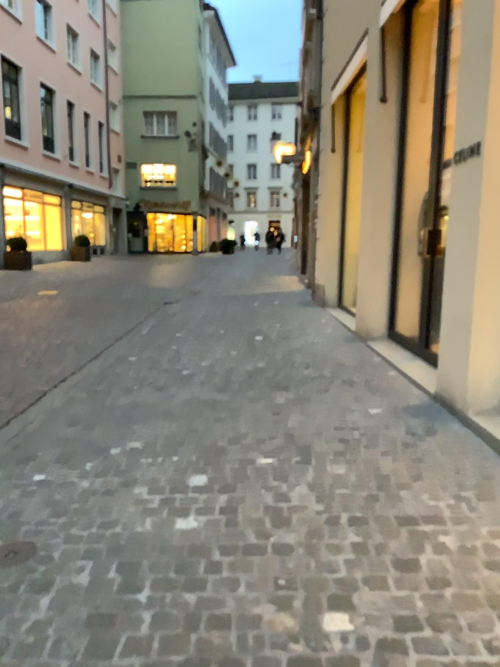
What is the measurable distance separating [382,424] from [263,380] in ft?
4.47

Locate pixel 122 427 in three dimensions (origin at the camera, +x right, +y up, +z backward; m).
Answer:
(-0.84, -0.67, -3.60)

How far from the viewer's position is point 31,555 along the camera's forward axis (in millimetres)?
2133

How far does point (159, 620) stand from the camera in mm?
1751

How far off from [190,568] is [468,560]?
105cm

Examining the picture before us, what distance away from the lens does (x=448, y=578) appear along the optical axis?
6.41ft

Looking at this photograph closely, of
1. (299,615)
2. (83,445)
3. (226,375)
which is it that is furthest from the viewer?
(226,375)

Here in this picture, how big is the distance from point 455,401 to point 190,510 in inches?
79.6

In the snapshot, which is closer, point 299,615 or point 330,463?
point 299,615

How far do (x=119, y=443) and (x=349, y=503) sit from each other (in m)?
1.48

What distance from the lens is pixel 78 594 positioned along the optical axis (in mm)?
1884

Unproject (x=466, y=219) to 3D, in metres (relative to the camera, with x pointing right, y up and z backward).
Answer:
(1.40, 0.69, -3.51)

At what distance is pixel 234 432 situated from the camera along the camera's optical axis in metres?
3.48

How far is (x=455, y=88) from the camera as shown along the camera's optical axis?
3.41m

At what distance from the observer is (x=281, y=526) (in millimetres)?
2312

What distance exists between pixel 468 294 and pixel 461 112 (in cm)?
114

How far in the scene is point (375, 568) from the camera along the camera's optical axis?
79.2 inches

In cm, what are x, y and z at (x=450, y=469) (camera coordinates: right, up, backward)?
(107, -75, -288)

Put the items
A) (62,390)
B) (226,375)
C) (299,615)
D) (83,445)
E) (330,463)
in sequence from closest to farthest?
(299,615) → (330,463) → (83,445) → (62,390) → (226,375)

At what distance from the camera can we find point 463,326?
3.53m

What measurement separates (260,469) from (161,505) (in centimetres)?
62

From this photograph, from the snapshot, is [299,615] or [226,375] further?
[226,375]
